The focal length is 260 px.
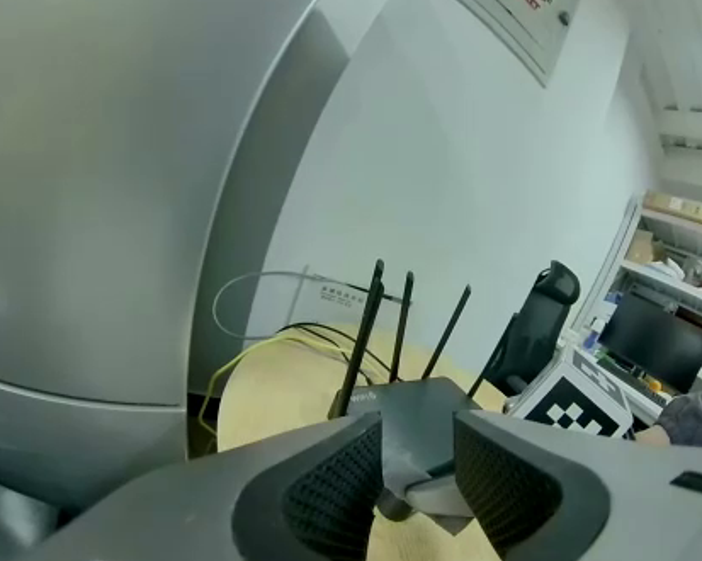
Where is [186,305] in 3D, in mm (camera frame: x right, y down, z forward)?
(-176, 25, 264)

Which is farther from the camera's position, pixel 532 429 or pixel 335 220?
pixel 335 220

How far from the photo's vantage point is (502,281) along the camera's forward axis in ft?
2.58

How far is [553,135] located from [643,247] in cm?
150.3

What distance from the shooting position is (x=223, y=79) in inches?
7.37

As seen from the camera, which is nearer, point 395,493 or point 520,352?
point 395,493

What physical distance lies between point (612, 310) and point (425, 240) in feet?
5.59

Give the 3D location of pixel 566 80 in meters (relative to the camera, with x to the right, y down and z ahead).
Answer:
(0.685, -0.710, 0.533)

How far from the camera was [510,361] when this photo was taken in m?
0.99

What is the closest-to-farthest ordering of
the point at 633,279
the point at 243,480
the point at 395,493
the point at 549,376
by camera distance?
the point at 243,480, the point at 549,376, the point at 395,493, the point at 633,279

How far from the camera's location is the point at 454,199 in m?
0.63

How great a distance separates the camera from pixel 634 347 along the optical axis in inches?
34.84

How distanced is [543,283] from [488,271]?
0.43 metres

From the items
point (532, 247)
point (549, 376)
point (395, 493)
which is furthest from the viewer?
point (532, 247)

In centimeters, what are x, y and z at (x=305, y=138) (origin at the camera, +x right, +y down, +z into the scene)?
(-10.8, -30.0, 52.1)

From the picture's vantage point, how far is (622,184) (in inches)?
42.55

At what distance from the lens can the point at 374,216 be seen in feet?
1.99

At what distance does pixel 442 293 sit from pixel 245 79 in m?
0.70

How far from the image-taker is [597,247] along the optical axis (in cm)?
121.5

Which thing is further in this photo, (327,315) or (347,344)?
(327,315)

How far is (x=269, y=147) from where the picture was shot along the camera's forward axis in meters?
0.57

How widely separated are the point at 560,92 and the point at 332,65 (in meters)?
0.74

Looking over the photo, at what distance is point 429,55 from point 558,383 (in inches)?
27.68
